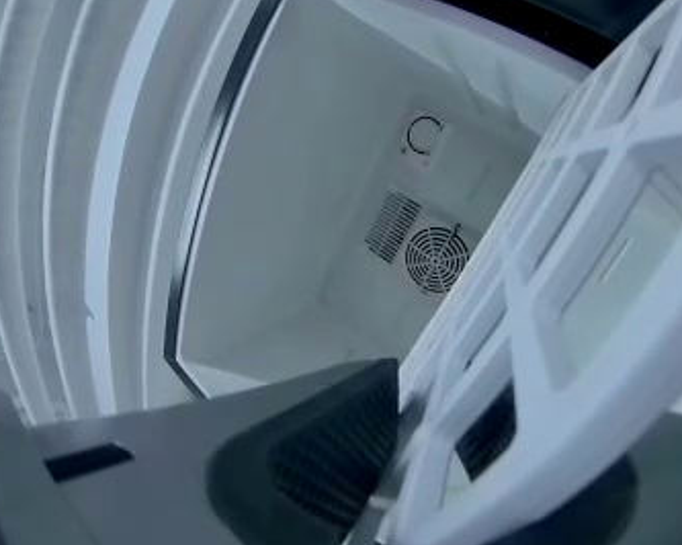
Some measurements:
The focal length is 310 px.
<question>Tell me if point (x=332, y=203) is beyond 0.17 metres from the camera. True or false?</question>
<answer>True.</answer>
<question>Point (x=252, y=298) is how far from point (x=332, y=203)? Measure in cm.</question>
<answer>13.8 centimetres.</answer>
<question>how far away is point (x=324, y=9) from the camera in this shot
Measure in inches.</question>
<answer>6.7 inches.</answer>
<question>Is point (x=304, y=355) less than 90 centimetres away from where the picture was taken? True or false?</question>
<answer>True.</answer>
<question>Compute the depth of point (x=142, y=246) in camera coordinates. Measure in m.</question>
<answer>1.116 metres.</answer>
